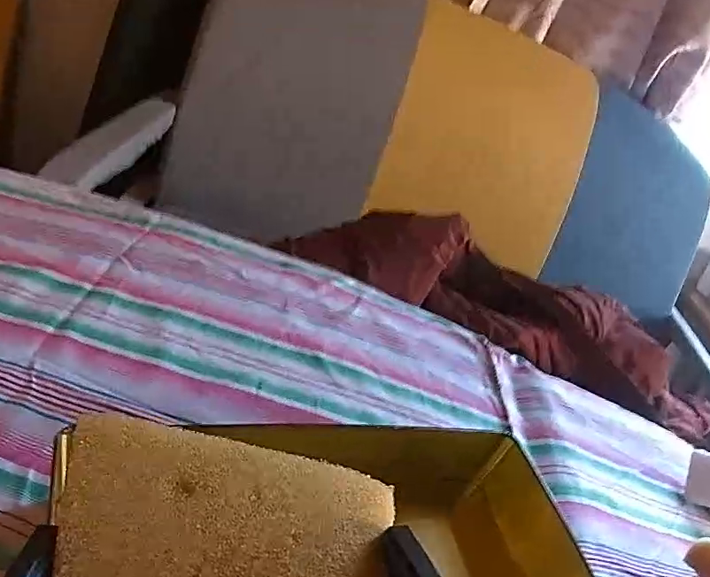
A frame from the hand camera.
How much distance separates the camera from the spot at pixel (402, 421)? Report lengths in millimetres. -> 391mm
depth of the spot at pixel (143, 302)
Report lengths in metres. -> 0.395m
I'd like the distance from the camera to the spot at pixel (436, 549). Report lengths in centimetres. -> 30.4cm
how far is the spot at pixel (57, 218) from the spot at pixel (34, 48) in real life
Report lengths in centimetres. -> 97.4cm
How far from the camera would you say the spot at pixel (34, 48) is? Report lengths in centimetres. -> 109.6cm
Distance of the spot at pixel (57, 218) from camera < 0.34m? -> no
